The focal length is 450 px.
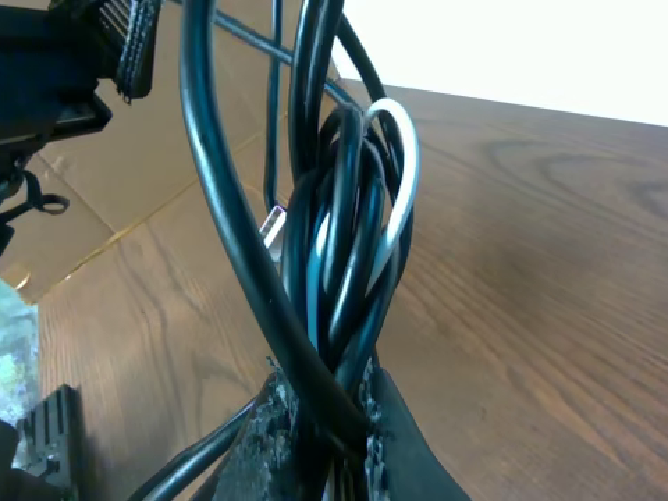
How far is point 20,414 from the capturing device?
0.97 meters

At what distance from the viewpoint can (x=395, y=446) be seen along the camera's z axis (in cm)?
6.9

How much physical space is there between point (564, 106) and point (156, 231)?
71.4 centimetres

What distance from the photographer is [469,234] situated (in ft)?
1.70

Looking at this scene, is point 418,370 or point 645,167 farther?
point 645,167

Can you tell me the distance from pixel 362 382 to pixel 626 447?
1.030 ft

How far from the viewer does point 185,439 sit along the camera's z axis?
1.565 feet

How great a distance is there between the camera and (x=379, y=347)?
1.503 ft

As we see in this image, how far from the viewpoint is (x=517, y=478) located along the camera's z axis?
32.8cm

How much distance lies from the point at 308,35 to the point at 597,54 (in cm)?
54.5

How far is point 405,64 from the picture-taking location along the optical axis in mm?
812

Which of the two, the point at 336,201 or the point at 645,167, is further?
the point at 645,167

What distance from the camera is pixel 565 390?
1.171 ft

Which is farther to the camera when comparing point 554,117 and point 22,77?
point 554,117

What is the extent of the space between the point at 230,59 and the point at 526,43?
56.6cm

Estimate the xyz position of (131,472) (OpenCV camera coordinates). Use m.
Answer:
(-0.218, 0.239, 0.475)

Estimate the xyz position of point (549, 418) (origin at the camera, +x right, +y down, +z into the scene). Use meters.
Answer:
(0.163, 0.128, 0.348)

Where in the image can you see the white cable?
[409, 164]
